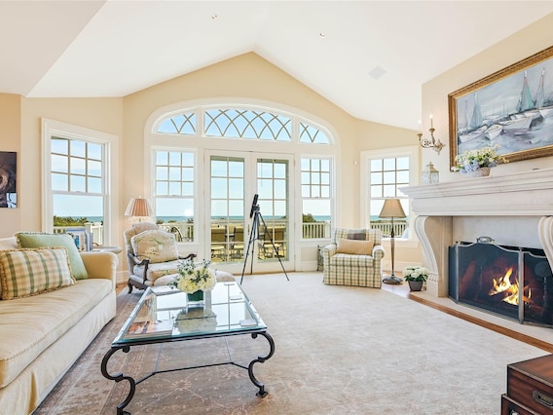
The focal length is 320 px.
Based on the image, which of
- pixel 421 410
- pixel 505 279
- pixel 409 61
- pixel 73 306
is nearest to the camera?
pixel 421 410

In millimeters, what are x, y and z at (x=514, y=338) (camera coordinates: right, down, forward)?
(2058, 1132, 2778)

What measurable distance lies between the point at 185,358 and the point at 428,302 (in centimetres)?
292

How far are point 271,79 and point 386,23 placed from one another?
258 centimetres

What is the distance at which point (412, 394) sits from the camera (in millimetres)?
1958

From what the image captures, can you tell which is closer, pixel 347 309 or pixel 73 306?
pixel 73 306

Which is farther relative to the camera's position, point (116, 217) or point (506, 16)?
point (116, 217)

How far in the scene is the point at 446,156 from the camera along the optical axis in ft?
13.6

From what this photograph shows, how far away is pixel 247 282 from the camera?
506 centimetres

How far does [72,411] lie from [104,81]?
4.04m

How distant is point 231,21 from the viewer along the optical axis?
14.4 feet

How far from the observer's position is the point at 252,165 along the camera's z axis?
5.85 metres

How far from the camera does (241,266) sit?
582 centimetres

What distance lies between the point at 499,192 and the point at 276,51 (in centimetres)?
400

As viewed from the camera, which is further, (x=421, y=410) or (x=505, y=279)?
(x=505, y=279)

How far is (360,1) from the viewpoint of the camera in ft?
11.8

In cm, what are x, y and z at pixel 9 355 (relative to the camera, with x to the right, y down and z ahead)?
(-129, 71, 156)

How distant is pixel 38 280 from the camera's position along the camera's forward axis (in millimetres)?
2486

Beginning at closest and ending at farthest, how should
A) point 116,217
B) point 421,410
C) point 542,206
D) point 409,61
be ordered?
point 421,410 → point 542,206 → point 409,61 → point 116,217

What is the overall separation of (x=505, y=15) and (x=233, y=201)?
4380mm

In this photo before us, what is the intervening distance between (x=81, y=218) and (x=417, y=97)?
209 inches

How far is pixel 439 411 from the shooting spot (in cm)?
178

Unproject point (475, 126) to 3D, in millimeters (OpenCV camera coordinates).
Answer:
(2276, -929, 3676)
